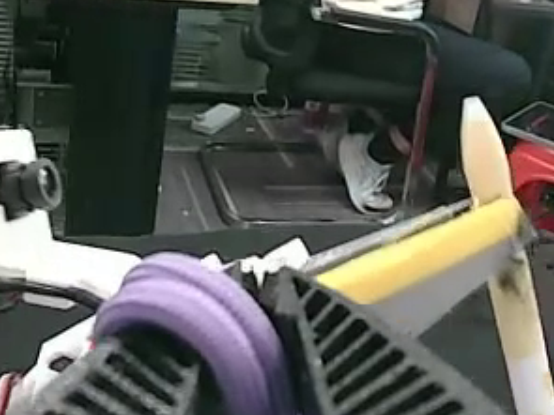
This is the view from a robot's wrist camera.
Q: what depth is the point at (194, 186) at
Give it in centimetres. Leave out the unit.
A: 223.0
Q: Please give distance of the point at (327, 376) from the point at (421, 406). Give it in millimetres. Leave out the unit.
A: 13
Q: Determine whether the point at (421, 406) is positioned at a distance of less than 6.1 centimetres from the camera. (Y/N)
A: N
